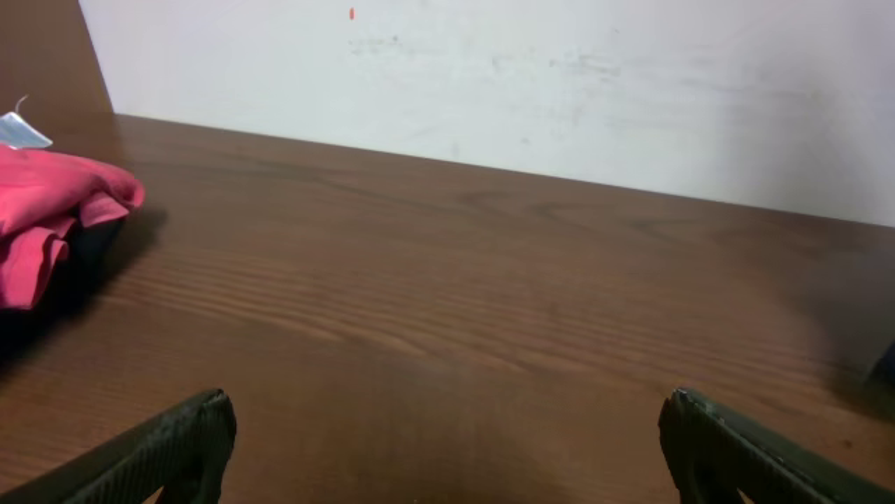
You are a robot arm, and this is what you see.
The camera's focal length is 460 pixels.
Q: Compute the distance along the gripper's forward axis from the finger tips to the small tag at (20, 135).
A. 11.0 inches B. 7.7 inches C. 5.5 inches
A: A
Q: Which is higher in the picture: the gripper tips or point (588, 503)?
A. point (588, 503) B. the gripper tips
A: B
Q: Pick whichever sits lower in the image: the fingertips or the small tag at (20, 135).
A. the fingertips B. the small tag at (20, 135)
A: A
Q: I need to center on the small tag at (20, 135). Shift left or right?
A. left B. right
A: A
